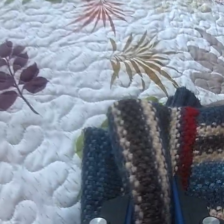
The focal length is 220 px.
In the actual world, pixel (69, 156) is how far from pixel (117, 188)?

64 millimeters.

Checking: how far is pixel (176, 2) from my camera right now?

318 millimeters.

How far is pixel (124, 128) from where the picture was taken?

121 millimeters.

